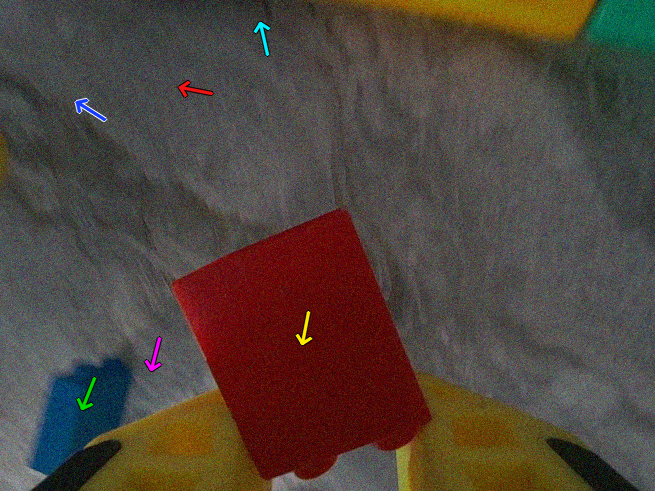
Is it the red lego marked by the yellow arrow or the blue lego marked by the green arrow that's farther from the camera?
blue lego
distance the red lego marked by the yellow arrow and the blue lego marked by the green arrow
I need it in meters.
0.138
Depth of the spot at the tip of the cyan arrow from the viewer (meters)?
0.196
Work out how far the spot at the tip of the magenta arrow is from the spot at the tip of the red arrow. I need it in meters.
0.139
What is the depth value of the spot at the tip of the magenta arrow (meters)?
0.186
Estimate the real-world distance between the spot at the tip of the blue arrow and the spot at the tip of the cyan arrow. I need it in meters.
0.106
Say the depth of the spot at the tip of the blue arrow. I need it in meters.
0.210
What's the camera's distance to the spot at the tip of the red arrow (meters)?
0.200
